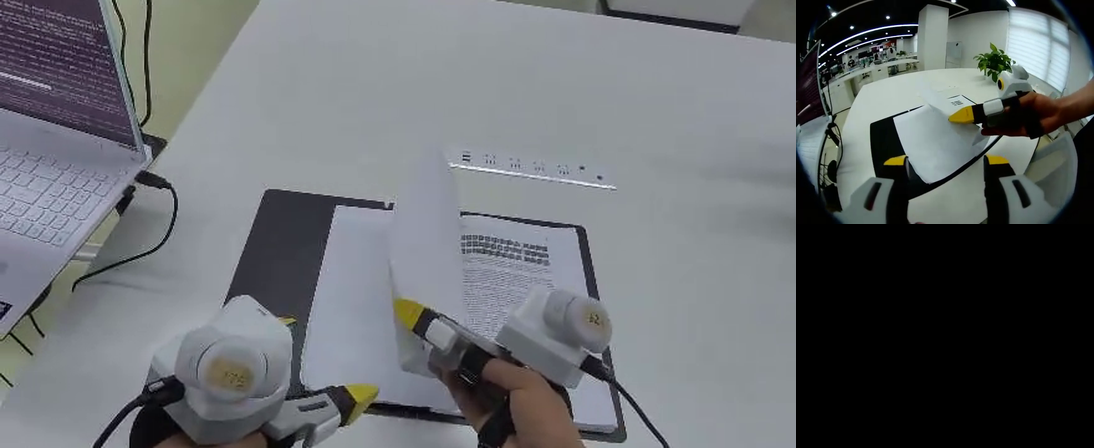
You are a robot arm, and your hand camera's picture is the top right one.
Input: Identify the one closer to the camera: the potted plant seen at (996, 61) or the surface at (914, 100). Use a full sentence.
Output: Weighing the potted plant seen at (996, 61) against the surface at (914, 100) for camera distance, the nearer is the surface at (914, 100).
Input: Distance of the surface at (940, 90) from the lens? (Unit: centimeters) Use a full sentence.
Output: Seen from the camera, the surface at (940, 90) lies at a depth of 59.2 centimeters.
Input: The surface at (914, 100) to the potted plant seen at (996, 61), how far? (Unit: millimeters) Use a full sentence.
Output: The segment joining the surface at (914, 100) and the potted plant seen at (996, 61) has a length of 788 millimeters.
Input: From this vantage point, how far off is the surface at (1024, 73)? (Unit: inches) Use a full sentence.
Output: The range from the camera to the surface at (1024, 73) is 5.7 inches.
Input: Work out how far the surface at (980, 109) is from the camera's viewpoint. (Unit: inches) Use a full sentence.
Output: The range from the camera to the surface at (980, 109) is 6.2 inches.
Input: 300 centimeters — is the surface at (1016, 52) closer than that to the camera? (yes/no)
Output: yes
